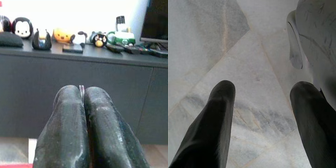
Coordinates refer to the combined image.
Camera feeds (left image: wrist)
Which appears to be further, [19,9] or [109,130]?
[19,9]

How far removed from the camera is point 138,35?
1.025m

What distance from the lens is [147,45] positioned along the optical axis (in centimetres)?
92.2

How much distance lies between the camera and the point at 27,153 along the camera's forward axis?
34.99 inches

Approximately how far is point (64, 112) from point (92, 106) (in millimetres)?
13

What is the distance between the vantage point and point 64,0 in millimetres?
912

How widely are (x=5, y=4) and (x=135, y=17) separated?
670 mm

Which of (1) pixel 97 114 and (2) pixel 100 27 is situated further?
(2) pixel 100 27

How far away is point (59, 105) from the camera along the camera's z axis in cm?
7.2

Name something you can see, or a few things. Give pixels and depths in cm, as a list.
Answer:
- keys (81, 87): 10.0 cm

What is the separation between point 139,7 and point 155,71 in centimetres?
46.6

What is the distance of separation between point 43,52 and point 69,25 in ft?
1.343

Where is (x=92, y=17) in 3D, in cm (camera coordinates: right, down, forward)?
(4.1, -34.8, 96.6)

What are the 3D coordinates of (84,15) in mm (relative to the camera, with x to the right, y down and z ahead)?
(-1, -353, 956)

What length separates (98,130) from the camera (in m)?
0.063

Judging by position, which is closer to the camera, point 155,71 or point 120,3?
point 155,71

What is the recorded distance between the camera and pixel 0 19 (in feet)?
2.503

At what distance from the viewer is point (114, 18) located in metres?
0.987
